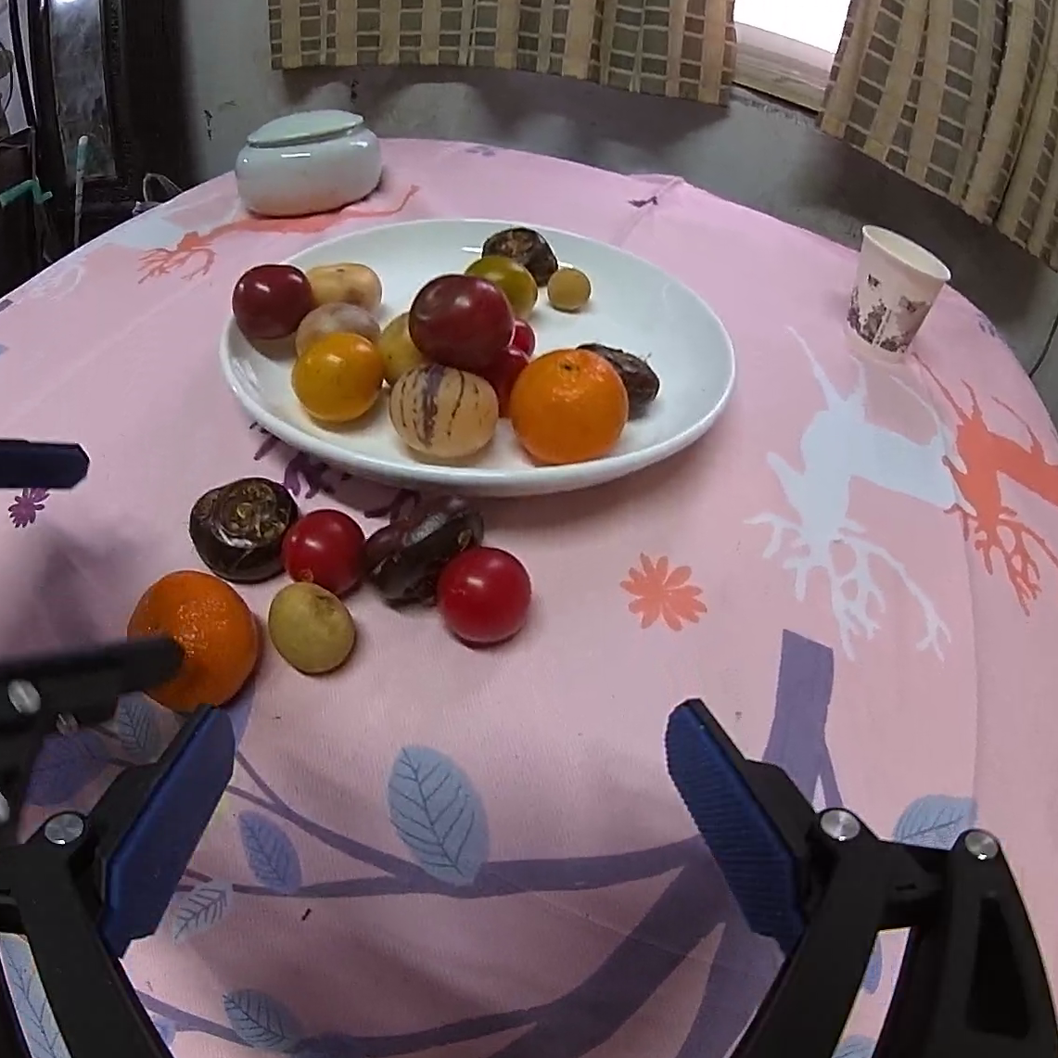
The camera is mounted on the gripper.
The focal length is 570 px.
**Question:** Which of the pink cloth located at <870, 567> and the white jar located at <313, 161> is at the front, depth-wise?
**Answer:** pink cloth

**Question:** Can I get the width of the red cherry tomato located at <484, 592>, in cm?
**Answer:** 2.9

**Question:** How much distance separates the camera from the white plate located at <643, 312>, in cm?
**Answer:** 30.2

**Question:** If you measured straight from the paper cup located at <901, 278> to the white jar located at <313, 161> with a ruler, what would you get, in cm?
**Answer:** 46.5

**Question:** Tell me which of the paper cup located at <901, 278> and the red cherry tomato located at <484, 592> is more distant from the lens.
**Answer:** paper cup

